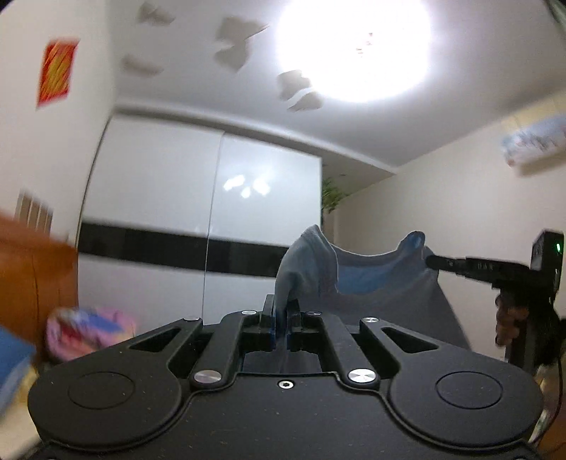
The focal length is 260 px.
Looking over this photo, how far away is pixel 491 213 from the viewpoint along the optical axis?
187.3 cm

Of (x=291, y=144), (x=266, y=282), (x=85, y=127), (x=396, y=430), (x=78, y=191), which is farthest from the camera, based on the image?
(x=291, y=144)

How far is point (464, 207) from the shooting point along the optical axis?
85.15 inches

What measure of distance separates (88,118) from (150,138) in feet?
2.10

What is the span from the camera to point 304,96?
195.4 centimetres

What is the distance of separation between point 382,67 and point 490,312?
2.18 meters

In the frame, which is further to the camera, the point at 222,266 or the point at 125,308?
the point at 222,266

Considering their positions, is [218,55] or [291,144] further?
[291,144]

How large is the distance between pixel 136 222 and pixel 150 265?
0.36m

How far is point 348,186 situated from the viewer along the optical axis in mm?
3578

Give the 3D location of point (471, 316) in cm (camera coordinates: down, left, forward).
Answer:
(74.3, -169.5, 191.0)

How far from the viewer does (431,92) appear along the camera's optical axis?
168.3 cm

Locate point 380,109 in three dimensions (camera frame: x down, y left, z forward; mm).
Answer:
(-1099, -818, 2023)

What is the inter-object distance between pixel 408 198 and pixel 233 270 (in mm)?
2161

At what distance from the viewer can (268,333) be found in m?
0.10

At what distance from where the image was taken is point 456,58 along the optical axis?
4.111ft

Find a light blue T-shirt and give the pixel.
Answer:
[374, 283]

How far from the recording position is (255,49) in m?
1.45
